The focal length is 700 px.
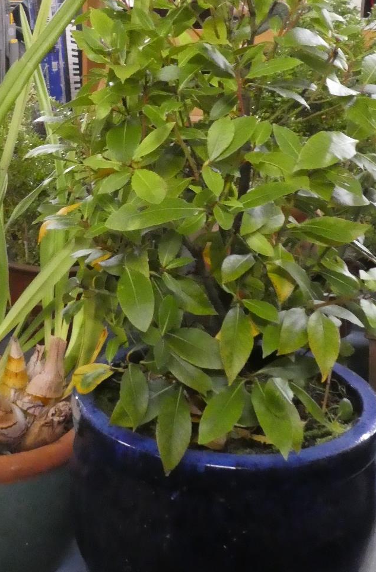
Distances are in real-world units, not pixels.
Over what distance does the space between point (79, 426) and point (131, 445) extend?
113 mm

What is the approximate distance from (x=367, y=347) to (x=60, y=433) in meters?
1.23

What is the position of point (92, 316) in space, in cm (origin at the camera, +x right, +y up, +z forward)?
(-12, -4, 90)

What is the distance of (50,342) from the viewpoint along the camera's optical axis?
112 cm

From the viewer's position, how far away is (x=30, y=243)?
2.22 metres

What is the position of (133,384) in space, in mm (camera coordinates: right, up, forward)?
(-64, -114, 807)

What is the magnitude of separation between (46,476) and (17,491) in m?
0.05

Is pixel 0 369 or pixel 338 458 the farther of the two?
pixel 0 369

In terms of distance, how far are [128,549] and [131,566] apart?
0.08 ft

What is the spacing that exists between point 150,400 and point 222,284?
17 cm

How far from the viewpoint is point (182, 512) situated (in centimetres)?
80

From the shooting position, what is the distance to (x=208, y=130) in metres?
0.75

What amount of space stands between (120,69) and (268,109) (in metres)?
0.56

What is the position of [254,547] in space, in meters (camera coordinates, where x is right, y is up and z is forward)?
(0.07, -0.30, 0.79)

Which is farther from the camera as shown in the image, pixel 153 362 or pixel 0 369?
pixel 0 369

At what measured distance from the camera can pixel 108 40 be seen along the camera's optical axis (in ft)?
2.55

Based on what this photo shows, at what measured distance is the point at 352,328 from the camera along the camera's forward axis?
233cm

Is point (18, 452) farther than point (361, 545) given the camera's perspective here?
Yes

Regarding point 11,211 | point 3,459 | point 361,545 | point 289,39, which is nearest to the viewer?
point 289,39

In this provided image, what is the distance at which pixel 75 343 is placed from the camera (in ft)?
4.00

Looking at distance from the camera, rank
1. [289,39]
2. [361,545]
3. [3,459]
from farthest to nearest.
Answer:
[3,459]
[361,545]
[289,39]

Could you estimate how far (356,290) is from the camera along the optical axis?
2.57 ft

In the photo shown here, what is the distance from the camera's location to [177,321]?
0.78 meters
